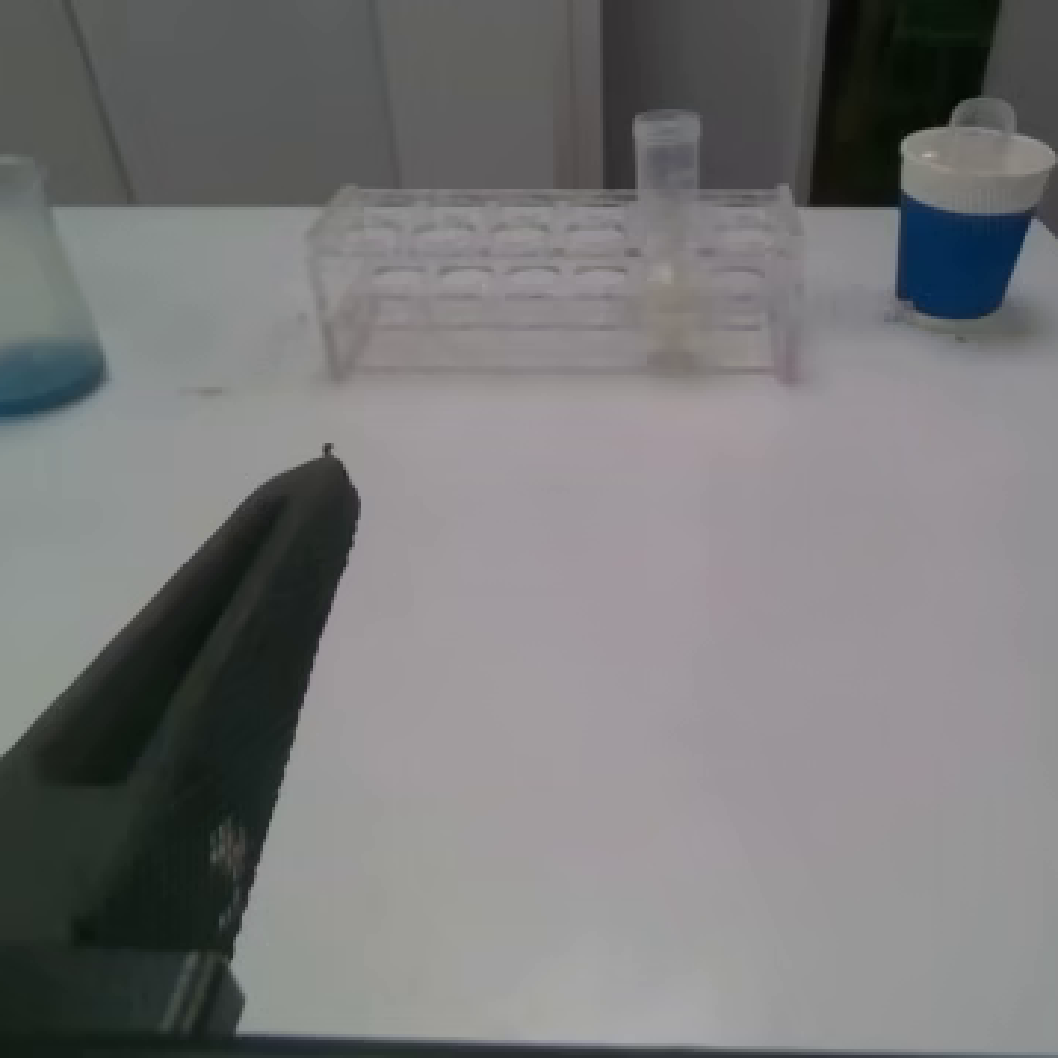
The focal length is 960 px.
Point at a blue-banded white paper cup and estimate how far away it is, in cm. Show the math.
Pixel: (979, 166)
Endpoints: (916, 317), (998, 102)
Size in pixels = sqrt((998 - 916)^2 + (317 - 102)^2) = 230 px
Actual size ≈ 11.7 cm
Depth = focal length * actual size / size in pixels = 960 * 11.7 / 230 = 48.8 cm
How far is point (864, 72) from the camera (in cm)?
255.5
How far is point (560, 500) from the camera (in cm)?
41.2
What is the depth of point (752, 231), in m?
0.505
